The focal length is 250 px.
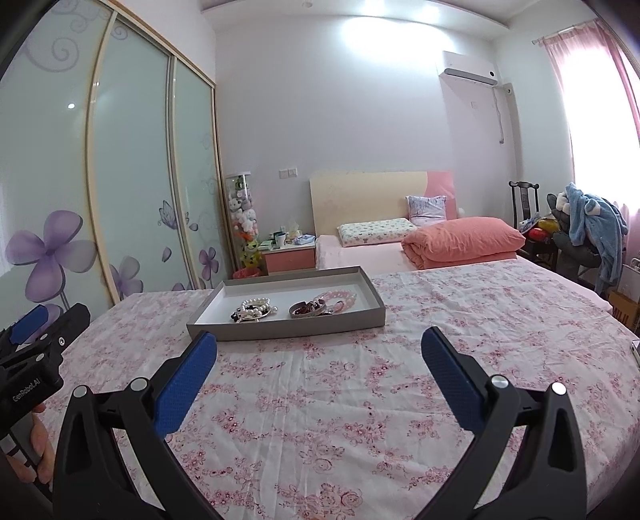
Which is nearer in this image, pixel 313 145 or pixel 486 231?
pixel 486 231

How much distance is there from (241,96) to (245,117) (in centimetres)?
25.9

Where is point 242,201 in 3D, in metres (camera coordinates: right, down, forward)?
(-0.712, -0.531, 2.146)

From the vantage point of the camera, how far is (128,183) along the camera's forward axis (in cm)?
98.4

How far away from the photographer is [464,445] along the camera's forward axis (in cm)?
14.6

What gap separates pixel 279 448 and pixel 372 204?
7.495 ft

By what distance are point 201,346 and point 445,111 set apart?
2.950 meters

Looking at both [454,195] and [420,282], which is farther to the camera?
[454,195]

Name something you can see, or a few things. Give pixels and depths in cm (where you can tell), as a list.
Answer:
- orange folded quilt [460, 240]: 117.5 cm
- pink chunky bracelet [336, 298]
- white pearl bracelet [256, 304]
- flat grey tray [288, 326]: 35.8 cm
- bed [360, 252]: 176.1 cm
- pink flowery sheet [320, 400]: 24.0 cm

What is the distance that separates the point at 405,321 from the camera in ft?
1.220

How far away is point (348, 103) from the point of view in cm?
209.2

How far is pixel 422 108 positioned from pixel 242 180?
6.531 ft

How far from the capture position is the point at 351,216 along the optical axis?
231.2cm

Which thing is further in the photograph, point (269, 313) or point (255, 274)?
point (255, 274)

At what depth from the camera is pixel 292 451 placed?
17.6cm

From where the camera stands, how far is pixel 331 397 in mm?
244

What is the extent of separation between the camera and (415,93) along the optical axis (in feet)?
6.682

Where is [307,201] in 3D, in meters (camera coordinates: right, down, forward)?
(-0.125, -0.568, 2.362)
